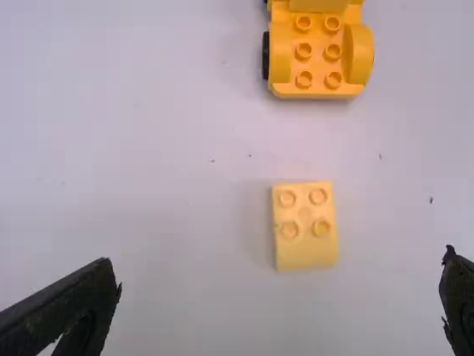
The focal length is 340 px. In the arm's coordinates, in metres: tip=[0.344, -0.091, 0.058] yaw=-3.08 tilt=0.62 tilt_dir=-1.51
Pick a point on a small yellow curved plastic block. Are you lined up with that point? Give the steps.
Small yellow curved plastic block: pixel (305, 224)
Where the gripper would land if lowered vertically: (278, 246)
Gap right in the image ≈ 0.014 m
Gap up in the image ≈ 0.010 m
Image right, in the arm's axes = (cos(yaw), sin(yaw)) = (cos(-3.08), sin(-3.08)) = (-0.998, -0.062)
Image up, in the arm's axes = (-sin(yaw), cos(yaw)) = (0.062, -0.998)
Move = gap right × image right + gap up × image up = 0.014 × (-0.998, -0.062) + 0.010 × (0.062, -0.998) = (-0.013, -0.011) m
New position = tip + move = (0.344, -0.091) + (-0.013, -0.011) = (0.331, -0.102) m
Length of the move = √((-0.013)² + (-0.011)²) = 0.017 m
Lined up (within 0.02 m)? 0.017 < 0.02, so yes
